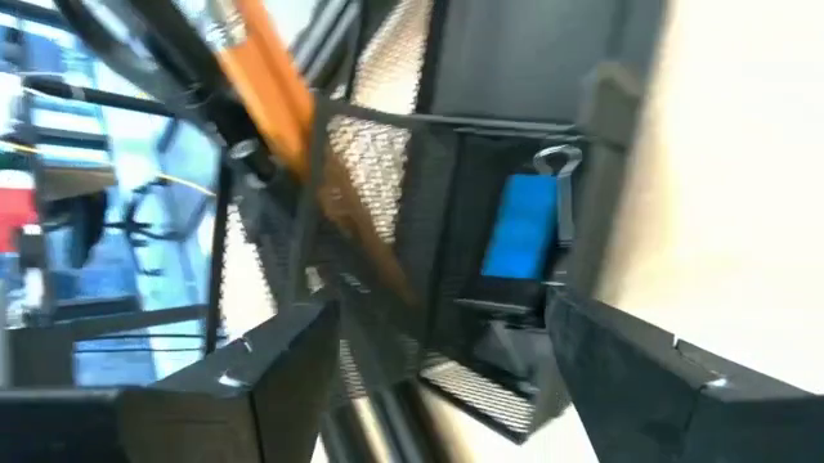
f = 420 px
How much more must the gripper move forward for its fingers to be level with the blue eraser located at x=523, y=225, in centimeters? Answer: 5.4 cm
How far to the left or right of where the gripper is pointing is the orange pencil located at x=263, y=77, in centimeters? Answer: left: 4.4 cm
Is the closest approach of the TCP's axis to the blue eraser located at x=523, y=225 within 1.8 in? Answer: yes
